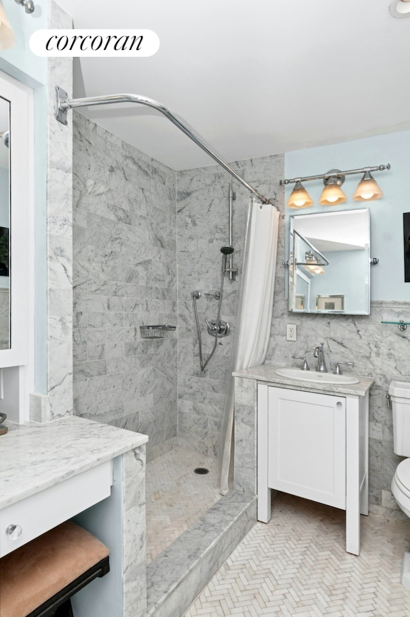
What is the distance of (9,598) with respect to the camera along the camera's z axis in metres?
0.98

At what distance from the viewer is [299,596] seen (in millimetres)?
1760

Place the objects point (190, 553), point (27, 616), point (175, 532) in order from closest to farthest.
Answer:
point (27, 616) < point (190, 553) < point (175, 532)

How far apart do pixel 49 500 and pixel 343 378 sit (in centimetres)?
188

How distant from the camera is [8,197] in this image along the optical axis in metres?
1.43

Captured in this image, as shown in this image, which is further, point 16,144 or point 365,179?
point 365,179

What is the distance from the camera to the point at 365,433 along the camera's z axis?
2.30 metres

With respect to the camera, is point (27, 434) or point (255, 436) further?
point (255, 436)

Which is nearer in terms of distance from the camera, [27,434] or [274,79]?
[27,434]

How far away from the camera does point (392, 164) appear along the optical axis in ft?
7.94

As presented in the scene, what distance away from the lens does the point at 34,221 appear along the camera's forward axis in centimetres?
150

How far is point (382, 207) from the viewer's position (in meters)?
2.44

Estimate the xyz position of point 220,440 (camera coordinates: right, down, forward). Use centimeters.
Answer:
(11, 93, 264)

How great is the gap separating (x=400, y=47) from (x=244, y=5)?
2.44 feet

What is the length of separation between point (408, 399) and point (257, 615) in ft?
4.45

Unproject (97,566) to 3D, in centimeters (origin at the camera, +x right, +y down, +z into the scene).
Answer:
(-34, 82, 120)

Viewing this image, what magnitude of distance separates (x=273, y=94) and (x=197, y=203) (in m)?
1.27

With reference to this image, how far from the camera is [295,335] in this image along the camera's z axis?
8.98 feet

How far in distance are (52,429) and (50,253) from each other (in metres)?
0.67

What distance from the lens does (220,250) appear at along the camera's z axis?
9.76ft

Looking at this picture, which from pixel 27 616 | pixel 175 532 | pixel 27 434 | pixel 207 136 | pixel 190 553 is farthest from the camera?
pixel 207 136

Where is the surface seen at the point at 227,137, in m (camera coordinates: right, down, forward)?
(0.16, -1.18, 2.58)

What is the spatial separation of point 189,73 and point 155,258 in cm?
145
